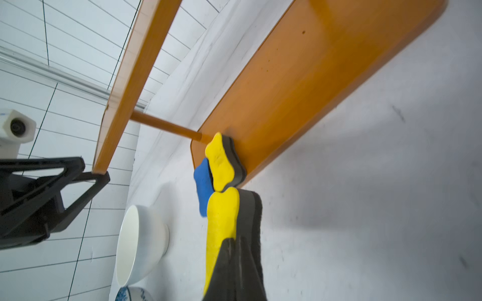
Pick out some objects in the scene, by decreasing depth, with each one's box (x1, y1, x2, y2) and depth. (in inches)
- white bowl: [116, 205, 169, 287]; 10.5 in
- orange wooden rack: [93, 0, 446, 182]; 6.6 in

